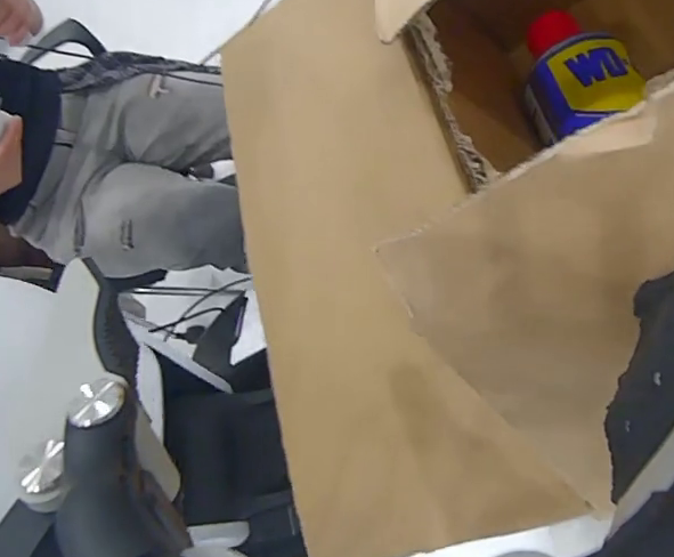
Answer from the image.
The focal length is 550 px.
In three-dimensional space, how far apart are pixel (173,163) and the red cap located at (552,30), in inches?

32.2 in

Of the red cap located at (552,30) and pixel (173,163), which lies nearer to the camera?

the red cap located at (552,30)

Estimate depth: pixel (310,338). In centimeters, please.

25.6 cm

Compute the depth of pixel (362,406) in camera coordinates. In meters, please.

0.233 m

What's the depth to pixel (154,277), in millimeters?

979 mm

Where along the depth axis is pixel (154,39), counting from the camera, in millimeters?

2266 mm

